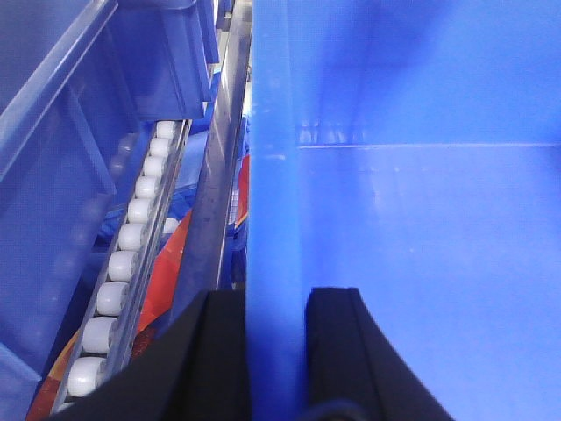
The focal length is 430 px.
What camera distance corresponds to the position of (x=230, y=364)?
0.084m

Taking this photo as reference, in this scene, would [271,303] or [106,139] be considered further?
[106,139]

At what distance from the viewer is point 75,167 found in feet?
1.255

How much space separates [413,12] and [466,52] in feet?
0.165

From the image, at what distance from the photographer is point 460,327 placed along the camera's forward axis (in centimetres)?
27.2

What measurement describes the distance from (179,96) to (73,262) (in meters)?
0.253

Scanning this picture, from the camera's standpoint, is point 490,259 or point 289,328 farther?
point 490,259

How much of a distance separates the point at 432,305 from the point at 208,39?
41.9 centimetres

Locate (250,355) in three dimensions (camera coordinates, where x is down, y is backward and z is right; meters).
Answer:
(0.034, -0.091, -0.004)

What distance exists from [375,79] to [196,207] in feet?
0.739

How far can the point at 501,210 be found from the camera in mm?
314

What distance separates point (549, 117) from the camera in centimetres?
31.9

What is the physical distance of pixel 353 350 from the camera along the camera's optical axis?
0.276 feet

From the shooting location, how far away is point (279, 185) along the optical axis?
5.60 inches

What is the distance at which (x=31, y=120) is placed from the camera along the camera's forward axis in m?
0.274

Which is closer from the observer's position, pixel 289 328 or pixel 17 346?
pixel 289 328

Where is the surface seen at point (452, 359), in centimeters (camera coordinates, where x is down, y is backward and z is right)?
(10.1, -26.3, 11.0)

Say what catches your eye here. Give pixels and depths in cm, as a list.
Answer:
- blue bin (421, 246): 29.8 cm
